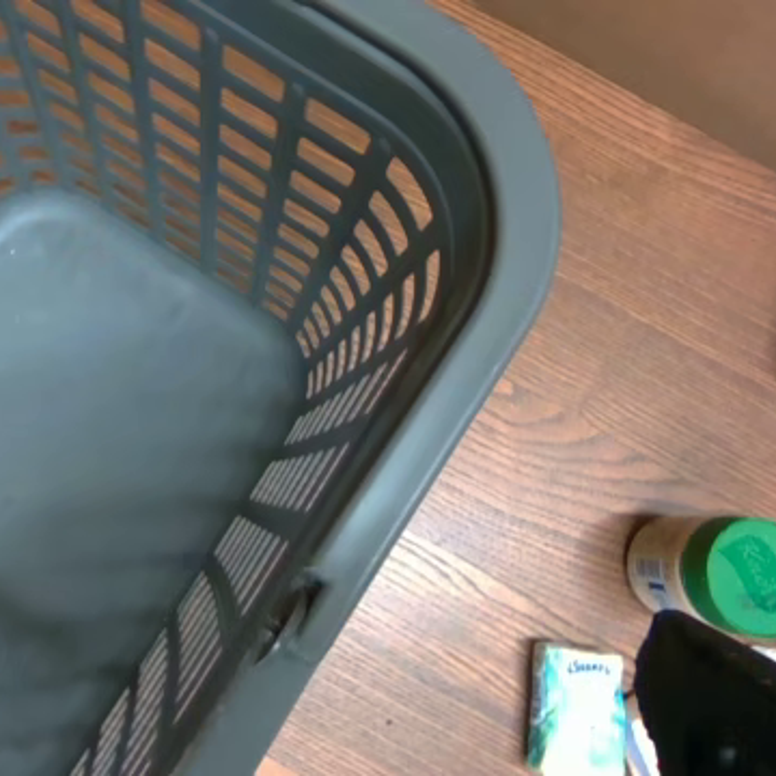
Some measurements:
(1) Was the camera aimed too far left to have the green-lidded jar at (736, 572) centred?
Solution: yes
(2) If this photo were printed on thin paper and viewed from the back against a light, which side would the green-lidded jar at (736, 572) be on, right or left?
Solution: left
